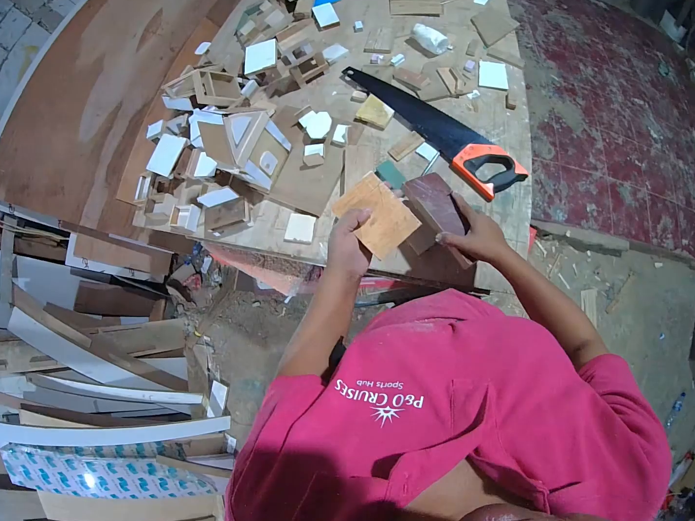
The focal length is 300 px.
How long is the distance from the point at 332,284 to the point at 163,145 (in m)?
0.701

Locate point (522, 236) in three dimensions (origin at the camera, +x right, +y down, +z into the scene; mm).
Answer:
(383, -52, 574)

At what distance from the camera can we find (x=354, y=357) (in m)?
0.299

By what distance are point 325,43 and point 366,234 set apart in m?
0.717

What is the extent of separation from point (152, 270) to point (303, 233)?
1.294 metres

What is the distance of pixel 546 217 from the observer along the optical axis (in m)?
1.105

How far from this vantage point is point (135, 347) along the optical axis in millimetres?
1222

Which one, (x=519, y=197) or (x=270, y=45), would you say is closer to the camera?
(x=519, y=197)

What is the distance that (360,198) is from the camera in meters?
0.406

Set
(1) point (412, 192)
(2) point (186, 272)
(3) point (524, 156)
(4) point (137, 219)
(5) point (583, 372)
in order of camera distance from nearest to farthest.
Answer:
(5) point (583, 372) < (1) point (412, 192) < (3) point (524, 156) < (4) point (137, 219) < (2) point (186, 272)

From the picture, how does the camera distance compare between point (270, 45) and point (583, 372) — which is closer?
point (583, 372)

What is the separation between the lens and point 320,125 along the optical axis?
0.651m

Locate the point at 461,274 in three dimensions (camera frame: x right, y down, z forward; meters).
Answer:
(0.236, 0.030, 0.591)

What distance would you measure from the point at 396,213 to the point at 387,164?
280 millimetres

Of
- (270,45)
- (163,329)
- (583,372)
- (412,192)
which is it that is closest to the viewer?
(583,372)

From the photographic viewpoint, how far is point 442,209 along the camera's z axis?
0.517 metres

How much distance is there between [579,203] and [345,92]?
1.167 metres

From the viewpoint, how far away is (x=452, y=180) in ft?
2.055

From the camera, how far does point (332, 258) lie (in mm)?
406

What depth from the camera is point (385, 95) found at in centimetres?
67.9

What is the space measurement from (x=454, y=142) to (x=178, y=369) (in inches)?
67.25

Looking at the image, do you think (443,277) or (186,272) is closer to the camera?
(443,277)

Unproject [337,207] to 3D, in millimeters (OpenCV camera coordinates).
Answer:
(-14, -73, 415)
